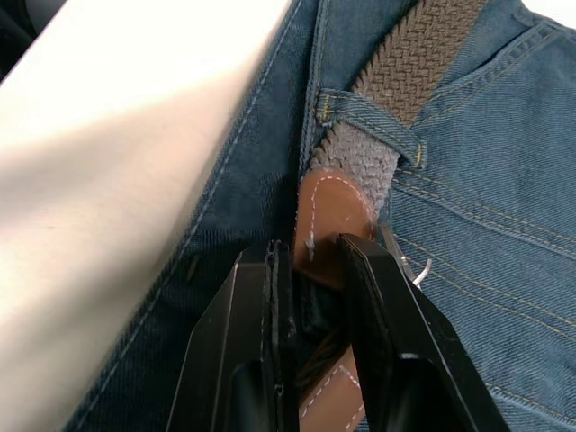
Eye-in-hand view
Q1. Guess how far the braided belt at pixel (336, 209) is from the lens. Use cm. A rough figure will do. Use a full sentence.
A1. Relative to the camera, the braided belt at pixel (336, 209) sits at a depth of 10 cm.

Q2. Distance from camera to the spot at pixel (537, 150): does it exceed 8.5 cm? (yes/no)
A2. Yes

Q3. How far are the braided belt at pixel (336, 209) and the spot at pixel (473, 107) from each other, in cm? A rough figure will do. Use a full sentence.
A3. The 3D distance between the braided belt at pixel (336, 209) and the spot at pixel (473, 107) comes to 10 cm.

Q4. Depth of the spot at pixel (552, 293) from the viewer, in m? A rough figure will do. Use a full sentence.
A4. Measured from the camera, the spot at pixel (552, 293) is 0.14 m away.

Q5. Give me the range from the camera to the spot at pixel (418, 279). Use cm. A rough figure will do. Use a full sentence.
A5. From where the picture was taken, the spot at pixel (418, 279) is about 12 cm away.

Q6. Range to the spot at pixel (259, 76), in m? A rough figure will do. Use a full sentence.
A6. The distance between the lens and the spot at pixel (259, 76) is 0.12 m.

